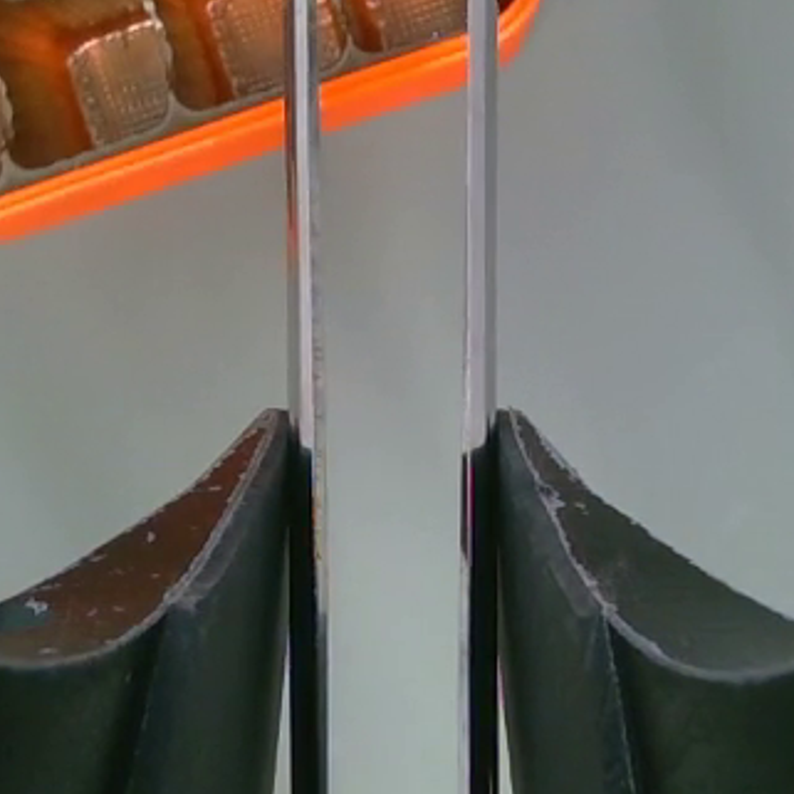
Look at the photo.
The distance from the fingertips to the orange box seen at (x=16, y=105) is 6 inches.
